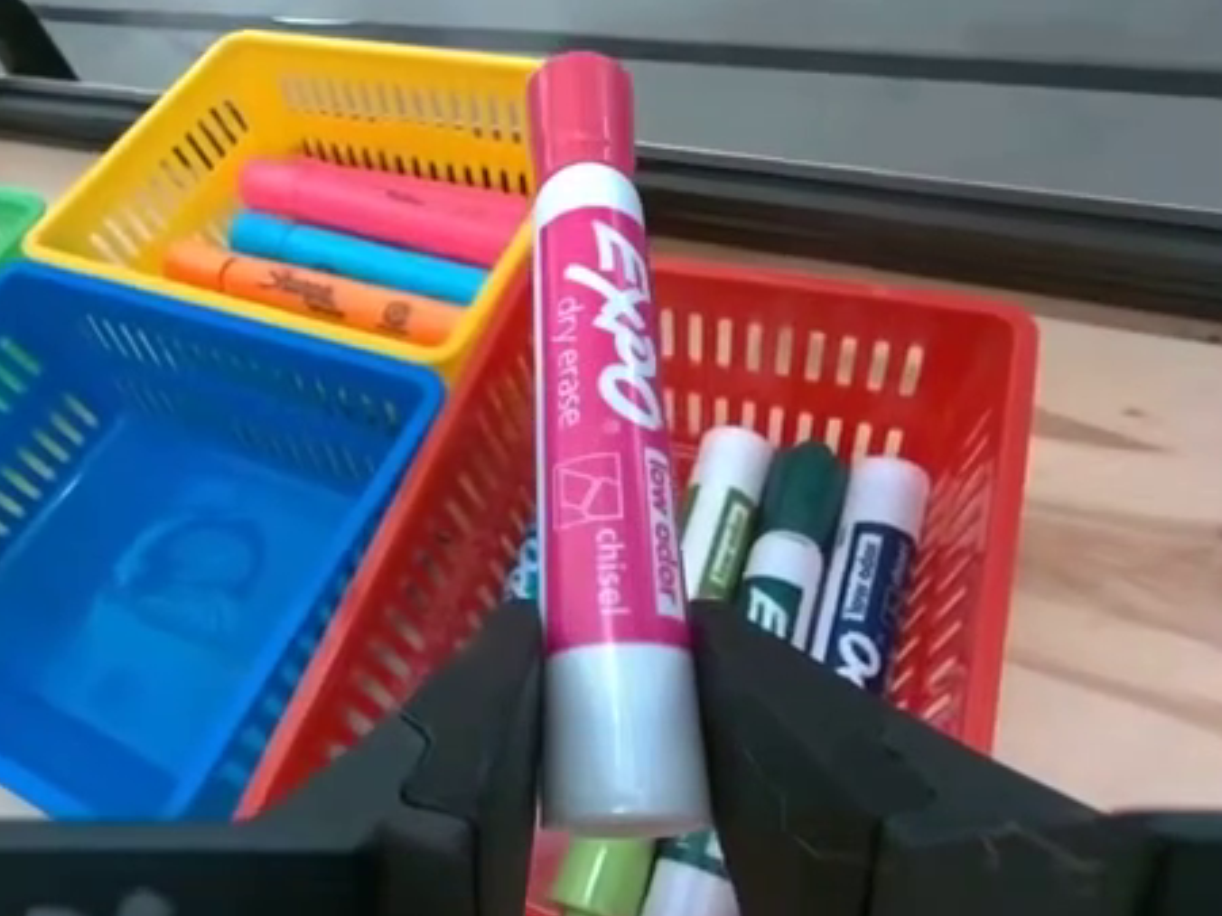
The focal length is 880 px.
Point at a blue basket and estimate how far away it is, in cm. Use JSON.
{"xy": [93, 529], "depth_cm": 26.3}
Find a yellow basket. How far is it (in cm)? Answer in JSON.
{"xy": [337, 150], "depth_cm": 31.4}
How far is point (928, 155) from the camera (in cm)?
148.4
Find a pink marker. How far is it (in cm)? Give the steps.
Position in the image: (592, 418)
Edges: (538, 452), (667, 441)
Apparent span = sqrt((667 - 538)^2 + (452 - 441)^2) = 129 px
Real span ≈ 1.6 cm
Depth = focal length * real span / apparent span = 880 * 1.6 / 129 = 10.9 cm
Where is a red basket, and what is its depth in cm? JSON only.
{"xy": [933, 451], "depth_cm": 20.3}
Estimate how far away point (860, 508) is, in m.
0.203
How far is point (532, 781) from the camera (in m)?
0.087
